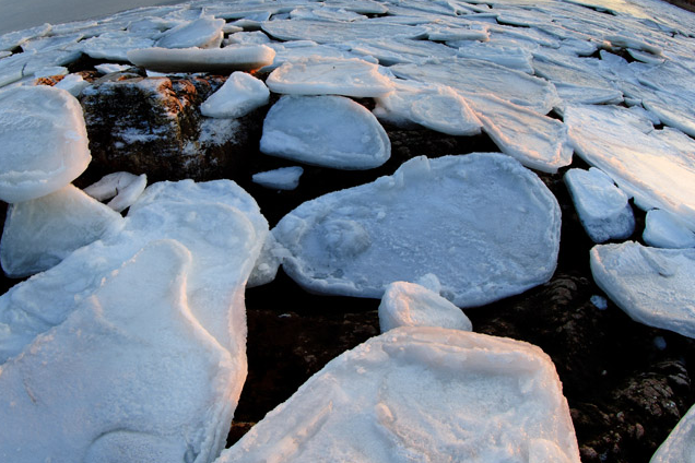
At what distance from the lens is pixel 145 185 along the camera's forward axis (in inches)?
56.0

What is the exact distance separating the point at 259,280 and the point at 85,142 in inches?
23.1

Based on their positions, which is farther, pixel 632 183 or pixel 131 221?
pixel 632 183

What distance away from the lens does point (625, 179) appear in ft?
5.63

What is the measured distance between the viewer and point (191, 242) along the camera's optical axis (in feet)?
4.00

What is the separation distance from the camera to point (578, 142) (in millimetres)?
1852

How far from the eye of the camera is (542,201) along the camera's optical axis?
1521 millimetres

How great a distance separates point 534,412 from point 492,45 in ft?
9.06

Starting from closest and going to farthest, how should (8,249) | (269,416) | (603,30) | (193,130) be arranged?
(269,416)
(8,249)
(193,130)
(603,30)

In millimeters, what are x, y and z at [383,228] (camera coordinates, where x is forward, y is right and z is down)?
(1438, 94, -13)

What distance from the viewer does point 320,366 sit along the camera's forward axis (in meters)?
1.06

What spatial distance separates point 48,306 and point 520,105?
181 cm

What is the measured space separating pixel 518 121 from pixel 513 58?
1143 millimetres

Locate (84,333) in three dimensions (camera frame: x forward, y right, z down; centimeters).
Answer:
(92, -49, 19)

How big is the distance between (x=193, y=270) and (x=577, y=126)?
1595mm

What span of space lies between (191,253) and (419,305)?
1.75ft

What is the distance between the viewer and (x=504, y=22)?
13.6 feet

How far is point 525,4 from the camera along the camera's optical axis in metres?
5.43

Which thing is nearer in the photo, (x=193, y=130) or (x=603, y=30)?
(x=193, y=130)

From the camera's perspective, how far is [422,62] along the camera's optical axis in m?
2.51

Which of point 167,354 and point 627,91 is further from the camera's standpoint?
point 627,91

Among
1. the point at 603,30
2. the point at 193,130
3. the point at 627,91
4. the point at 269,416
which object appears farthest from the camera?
the point at 603,30

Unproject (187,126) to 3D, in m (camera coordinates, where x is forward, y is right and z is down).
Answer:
(1.54, -0.51, -0.34)
